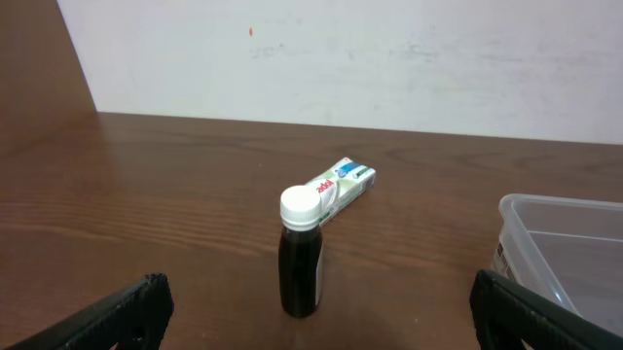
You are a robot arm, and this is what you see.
my fingertips and the dark bottle, less than 190 millimeters apart? Reply YES or NO.
YES.
How far should the end effector advance along its axis to be level with the white cap? Roughly is fine.
Approx. 124 millimeters.
How far left/right must the TCP travel to sit in line with the white cap? Roughly is fine.
Left: 7 millimeters.
